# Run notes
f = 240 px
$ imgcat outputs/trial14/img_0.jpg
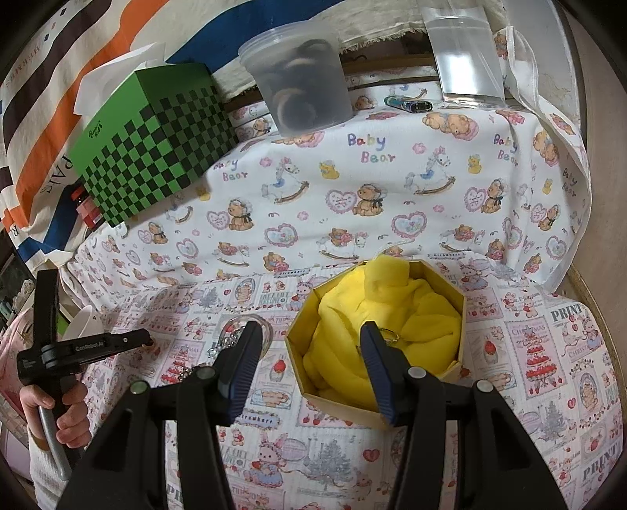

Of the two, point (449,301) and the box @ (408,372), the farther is point (449,301).
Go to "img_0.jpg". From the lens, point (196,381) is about 6.9 centimeters away.
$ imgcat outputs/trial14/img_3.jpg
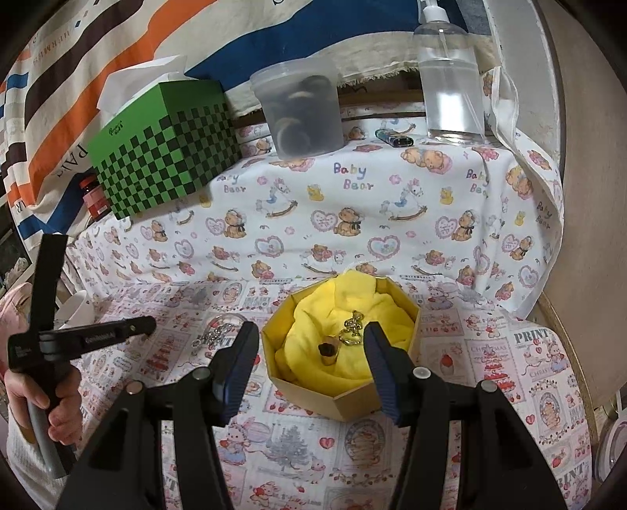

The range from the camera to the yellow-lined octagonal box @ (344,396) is 12.4 centimeters.
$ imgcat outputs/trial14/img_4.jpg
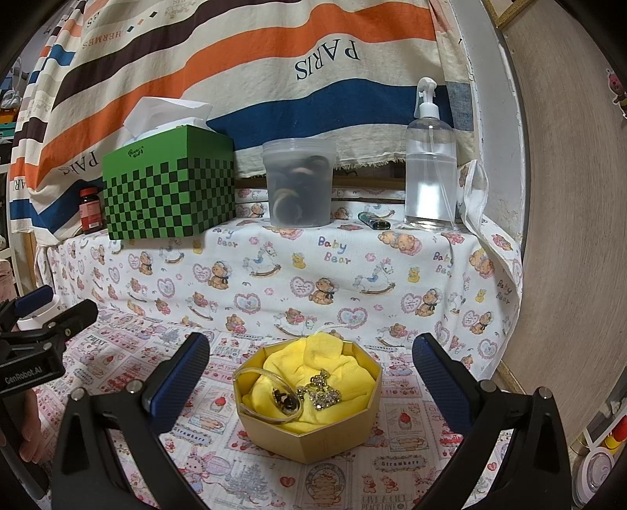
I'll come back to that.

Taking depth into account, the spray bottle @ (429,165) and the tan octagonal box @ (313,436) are 30.8 centimeters apart.
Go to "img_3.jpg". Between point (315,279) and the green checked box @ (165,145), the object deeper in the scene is point (315,279).
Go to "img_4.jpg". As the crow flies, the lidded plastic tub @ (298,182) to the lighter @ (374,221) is 9.8 centimeters.
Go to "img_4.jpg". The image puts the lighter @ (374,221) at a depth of 26.6 centimeters.
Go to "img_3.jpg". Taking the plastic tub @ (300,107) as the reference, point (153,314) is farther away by 9.3 centimeters.
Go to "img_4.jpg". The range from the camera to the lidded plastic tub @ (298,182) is 26.2 centimeters.
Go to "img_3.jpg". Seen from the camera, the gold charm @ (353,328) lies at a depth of 19.9 centimeters.
